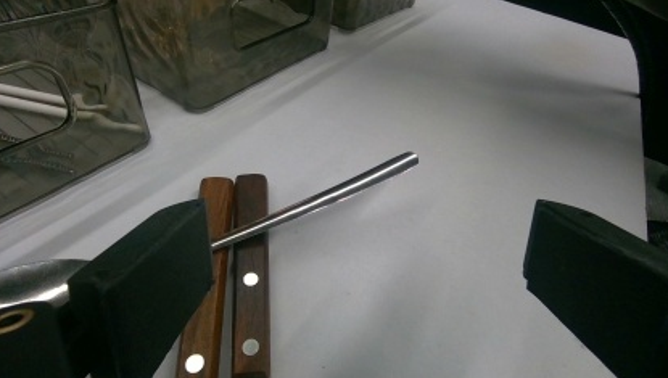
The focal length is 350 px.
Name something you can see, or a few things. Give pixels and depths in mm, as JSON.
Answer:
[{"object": "thin steel rod", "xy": [317, 200], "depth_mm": 161}]

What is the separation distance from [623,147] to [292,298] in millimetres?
289

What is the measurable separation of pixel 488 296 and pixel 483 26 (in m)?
0.354

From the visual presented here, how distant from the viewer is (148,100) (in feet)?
0.740

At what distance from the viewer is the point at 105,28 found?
14.8 centimetres

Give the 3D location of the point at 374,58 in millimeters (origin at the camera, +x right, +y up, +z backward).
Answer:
(36, 116, -310)

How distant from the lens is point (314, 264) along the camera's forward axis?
0.537 ft

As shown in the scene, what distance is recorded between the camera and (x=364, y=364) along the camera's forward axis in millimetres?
137

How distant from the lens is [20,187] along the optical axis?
15.2cm

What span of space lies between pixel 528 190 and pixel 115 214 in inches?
9.28

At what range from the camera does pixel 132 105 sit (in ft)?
0.583

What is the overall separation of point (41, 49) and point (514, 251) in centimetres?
23.2

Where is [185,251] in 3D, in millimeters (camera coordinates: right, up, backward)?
(-33, -14, -77)

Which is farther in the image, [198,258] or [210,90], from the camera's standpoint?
[210,90]

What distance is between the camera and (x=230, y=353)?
0.428ft

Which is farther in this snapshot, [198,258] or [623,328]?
[198,258]

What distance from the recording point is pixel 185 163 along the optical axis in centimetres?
19.4

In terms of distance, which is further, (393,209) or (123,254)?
(393,209)
